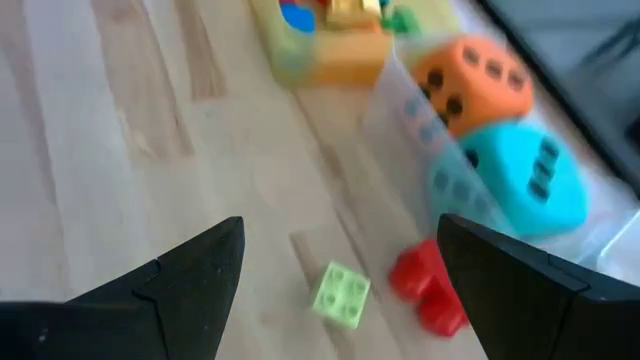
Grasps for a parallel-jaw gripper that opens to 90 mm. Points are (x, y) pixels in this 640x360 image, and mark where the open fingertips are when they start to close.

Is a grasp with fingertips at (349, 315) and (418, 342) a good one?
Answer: No

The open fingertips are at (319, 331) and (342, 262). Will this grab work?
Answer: Yes

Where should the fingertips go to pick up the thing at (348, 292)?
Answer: [[299, 279], [369, 314]]

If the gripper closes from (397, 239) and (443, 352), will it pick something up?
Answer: Yes

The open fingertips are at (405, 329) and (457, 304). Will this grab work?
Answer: Yes

